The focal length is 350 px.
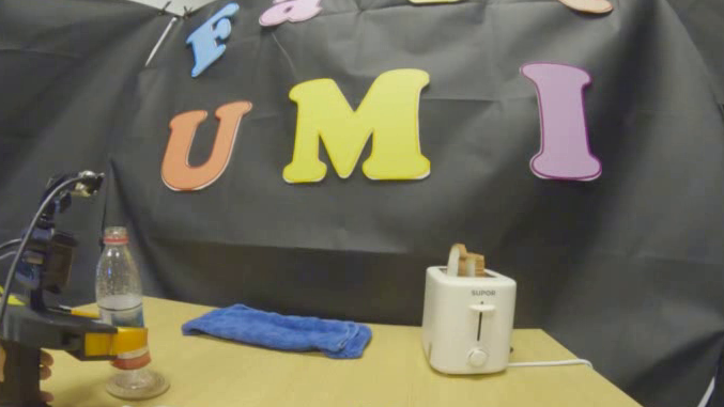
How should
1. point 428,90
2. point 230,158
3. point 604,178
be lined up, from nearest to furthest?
point 604,178 < point 428,90 < point 230,158

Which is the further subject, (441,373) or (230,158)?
(230,158)

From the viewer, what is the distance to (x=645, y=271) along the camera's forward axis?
0.518 meters

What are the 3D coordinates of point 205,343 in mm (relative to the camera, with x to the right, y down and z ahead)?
(-303, 285, 547)

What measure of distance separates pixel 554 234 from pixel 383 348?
0.429 meters

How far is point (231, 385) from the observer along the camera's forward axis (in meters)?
0.385

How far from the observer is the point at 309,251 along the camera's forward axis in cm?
76.5

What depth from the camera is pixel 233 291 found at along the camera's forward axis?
81.8cm

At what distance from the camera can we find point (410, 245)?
2.316 ft

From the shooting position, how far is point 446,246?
68.3cm

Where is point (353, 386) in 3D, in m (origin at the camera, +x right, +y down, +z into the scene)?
(-0.015, 0.285, 0.410)

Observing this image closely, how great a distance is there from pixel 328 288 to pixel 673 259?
786 mm

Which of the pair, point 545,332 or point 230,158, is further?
point 230,158

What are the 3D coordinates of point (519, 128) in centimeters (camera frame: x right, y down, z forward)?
(31.9, -18.9, 64.5)

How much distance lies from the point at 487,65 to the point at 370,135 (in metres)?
0.340

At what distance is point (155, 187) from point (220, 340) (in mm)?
666

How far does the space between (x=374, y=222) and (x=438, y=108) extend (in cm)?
32.7

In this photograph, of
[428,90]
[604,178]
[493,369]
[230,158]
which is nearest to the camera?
[493,369]

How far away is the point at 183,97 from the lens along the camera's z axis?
105.0 cm

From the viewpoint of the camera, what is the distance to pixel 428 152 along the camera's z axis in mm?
729

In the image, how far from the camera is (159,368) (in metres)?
0.404

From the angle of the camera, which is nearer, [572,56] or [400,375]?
[400,375]

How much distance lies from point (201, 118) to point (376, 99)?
57.1 cm
